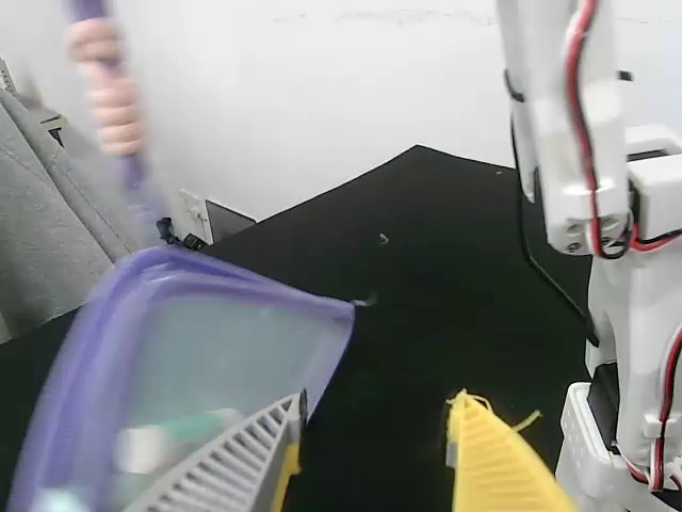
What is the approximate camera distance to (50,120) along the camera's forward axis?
188.8 centimetres

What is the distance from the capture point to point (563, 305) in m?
0.462

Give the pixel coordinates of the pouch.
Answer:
[182, 364]

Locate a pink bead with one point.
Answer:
[101, 75]

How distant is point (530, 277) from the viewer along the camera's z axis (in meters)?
0.505

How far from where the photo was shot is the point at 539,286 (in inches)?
19.36

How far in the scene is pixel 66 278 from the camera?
0.642 meters

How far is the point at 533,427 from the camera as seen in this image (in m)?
0.366
